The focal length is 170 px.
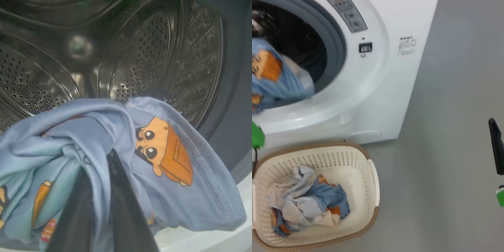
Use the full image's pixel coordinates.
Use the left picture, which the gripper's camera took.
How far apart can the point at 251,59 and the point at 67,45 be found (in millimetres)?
342

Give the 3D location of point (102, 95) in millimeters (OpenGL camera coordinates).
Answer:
(-59, 76, -432)

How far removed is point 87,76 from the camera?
41.0 centimetres

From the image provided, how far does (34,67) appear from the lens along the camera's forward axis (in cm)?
36.7

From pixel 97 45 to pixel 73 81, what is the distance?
101 millimetres

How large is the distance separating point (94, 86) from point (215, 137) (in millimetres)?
304

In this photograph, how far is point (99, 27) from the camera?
1.165ft

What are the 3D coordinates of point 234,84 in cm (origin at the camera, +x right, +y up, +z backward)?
(9.8, 3.8, -16.6)

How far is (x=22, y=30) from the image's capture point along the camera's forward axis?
0.315m

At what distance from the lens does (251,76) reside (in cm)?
14.7

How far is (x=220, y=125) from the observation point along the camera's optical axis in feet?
0.617

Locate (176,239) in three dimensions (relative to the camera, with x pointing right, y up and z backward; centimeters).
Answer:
(7.1, -16.1, -25.5)

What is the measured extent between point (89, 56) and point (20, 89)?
0.173 meters

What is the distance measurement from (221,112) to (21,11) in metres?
0.361

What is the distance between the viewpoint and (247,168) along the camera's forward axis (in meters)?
0.172

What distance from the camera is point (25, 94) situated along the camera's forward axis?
36.9 centimetres

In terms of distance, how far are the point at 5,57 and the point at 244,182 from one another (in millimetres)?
441

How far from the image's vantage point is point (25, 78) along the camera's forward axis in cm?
36.0

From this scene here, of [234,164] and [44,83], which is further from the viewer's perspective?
[44,83]
